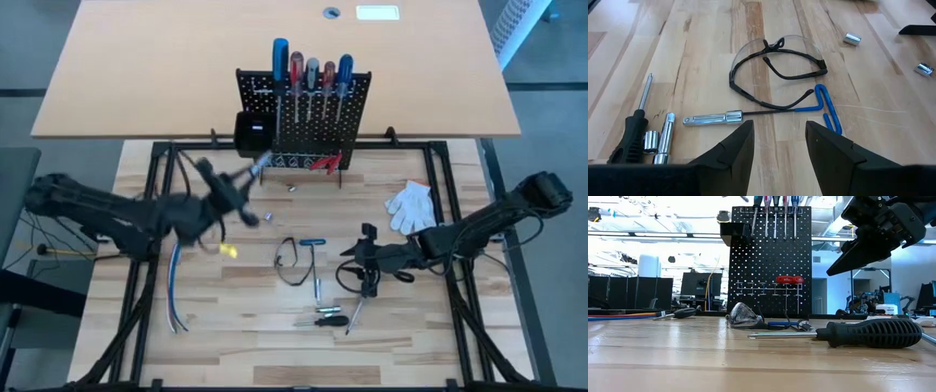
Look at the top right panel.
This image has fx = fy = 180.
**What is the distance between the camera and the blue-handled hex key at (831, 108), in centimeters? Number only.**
23.3

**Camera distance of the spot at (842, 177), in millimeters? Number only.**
65

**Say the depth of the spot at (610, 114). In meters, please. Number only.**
0.213

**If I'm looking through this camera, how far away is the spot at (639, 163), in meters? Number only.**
0.175

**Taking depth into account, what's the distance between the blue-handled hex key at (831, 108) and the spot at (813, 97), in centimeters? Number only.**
2.8

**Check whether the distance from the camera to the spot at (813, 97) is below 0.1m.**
No.

